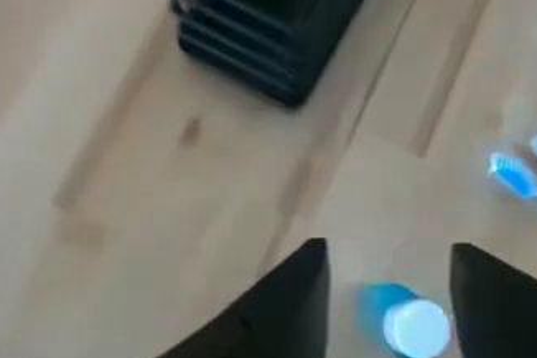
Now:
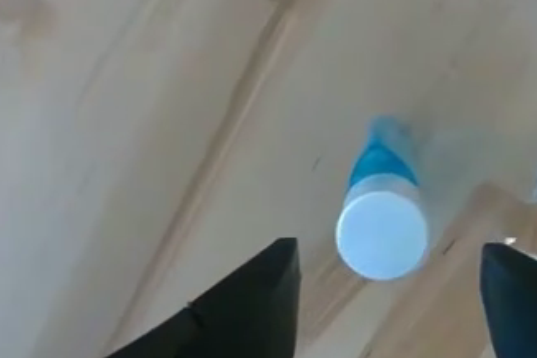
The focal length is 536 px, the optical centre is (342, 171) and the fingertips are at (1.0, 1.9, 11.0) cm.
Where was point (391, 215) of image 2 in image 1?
[425, 314]
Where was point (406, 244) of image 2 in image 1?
[437, 333]
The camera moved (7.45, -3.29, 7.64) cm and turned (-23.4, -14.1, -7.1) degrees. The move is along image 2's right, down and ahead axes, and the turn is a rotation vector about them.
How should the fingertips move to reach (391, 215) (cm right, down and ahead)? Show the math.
Match in image 1: (425, 314)
Lens distortion: small
Corrected for the turn = (425, 314) rotated by (23.4, 14.1, 7.1) degrees = (560, 111)
Disparity in x = 560 - 391 = 169 px
Pixels from centre = 560 - 342 = 218 px
Depth = (focal length * move right - pixels from centre * move ahead) / disparity = (536 * 7.45 - 218 * 7.64) / 169 = (3993.2 - 1665.52) / 169 = 2327.68 / 169 = 13.8 cm
Right of the camera = (x - centre x) * depth / focal length = (391 - 342) * 13.8 / 536 = 1.3 cm
Down from the camera = (y - centre y) * depth / focal length = (215 - 171) * 13.8 / 536 = 1.1 cm
From the fingertips = (right, down, depth) - fingertips = (1.3, 1.1, 13.8) - (1.0, 1.9, 11.0) = (0.3, -0.8, 2.8) cm
Would the fingertips close on that exact spot? no
